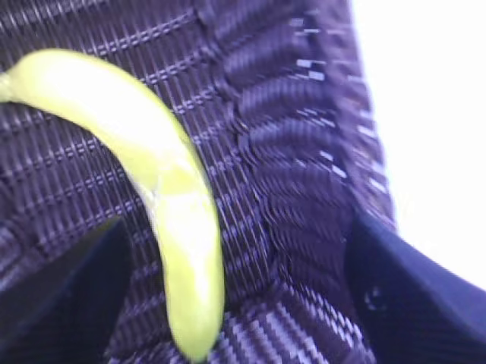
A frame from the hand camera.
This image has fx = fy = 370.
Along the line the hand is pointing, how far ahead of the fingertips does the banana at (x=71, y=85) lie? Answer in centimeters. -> 8.7
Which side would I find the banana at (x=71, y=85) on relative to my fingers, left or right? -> left
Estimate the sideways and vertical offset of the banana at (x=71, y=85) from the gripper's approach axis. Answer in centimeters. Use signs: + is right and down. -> (-8.1, -3.4)
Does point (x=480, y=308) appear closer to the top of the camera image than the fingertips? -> no
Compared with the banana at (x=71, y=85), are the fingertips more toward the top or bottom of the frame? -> bottom
